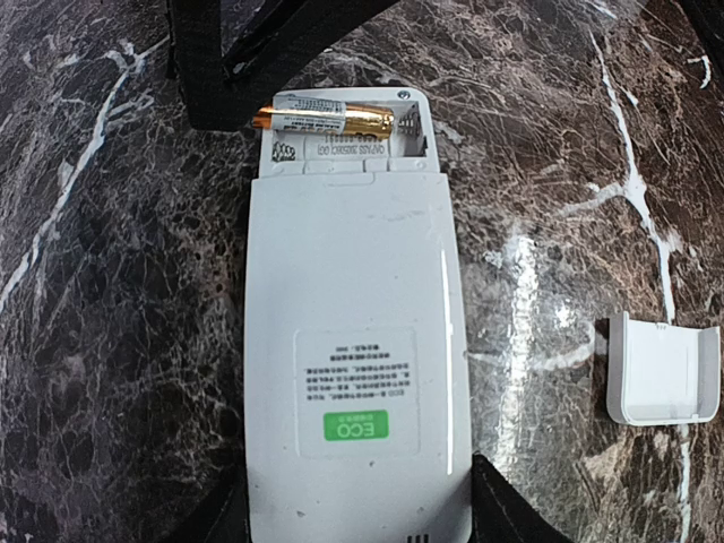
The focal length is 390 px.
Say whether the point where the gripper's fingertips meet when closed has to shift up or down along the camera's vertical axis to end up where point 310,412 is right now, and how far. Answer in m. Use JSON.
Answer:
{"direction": "up", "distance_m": 0.022}

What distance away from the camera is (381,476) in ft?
0.266

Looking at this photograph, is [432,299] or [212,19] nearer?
[212,19]

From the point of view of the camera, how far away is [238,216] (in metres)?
0.117

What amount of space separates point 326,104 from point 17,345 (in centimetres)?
13.7

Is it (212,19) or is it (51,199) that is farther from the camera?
(51,199)

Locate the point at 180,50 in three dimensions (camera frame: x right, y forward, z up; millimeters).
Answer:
(-37, 69, 48)

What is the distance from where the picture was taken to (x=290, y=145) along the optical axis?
11.7cm

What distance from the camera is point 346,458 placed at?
82mm

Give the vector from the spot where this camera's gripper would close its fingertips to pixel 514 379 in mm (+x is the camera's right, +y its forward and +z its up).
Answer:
(46, 13, 22)

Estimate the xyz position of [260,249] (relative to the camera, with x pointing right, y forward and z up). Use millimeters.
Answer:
(-23, 97, 6)

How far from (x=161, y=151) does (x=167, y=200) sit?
0.071ft

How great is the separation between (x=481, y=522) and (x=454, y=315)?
52mm

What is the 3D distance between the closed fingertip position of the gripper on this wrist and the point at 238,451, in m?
0.035

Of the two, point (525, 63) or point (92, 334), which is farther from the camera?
point (525, 63)

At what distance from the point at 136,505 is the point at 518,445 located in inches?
4.63

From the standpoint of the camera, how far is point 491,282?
114 mm

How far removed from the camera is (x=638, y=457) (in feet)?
0.323

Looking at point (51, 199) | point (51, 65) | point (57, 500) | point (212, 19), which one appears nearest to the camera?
point (212, 19)

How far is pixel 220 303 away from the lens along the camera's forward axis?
0.109 m

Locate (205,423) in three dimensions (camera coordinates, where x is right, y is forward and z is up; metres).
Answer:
(-0.042, 0.100, -0.043)

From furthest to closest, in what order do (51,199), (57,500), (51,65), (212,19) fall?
1. (51,65)
2. (51,199)
3. (57,500)
4. (212,19)

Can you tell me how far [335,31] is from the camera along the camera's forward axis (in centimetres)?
7.9

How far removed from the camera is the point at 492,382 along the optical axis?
0.105 metres

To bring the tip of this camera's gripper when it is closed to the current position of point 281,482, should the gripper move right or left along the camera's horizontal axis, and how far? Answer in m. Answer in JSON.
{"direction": "left", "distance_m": 0.019}

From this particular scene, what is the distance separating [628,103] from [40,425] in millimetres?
275

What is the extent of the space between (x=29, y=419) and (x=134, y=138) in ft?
0.359
